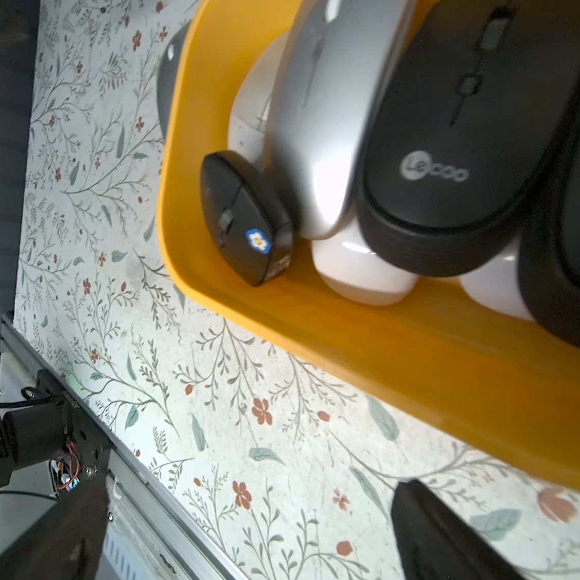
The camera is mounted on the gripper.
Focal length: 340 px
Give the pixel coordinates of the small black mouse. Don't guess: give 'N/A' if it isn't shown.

[244, 218]

